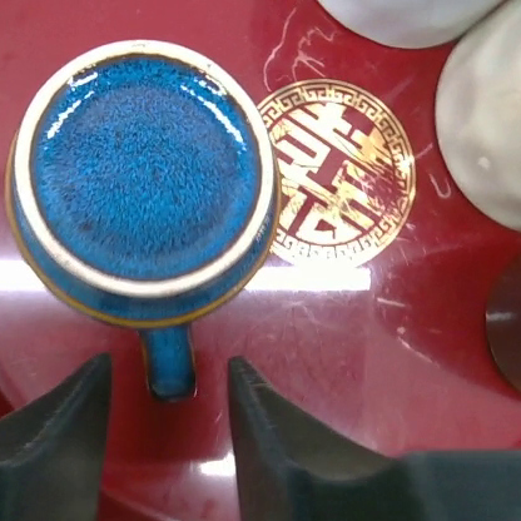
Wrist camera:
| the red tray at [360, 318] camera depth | 183mm |
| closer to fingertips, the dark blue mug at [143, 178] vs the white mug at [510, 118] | the dark blue mug |
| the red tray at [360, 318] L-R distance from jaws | right by 70mm |
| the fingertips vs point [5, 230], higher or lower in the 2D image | lower |
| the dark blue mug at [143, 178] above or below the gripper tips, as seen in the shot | above |
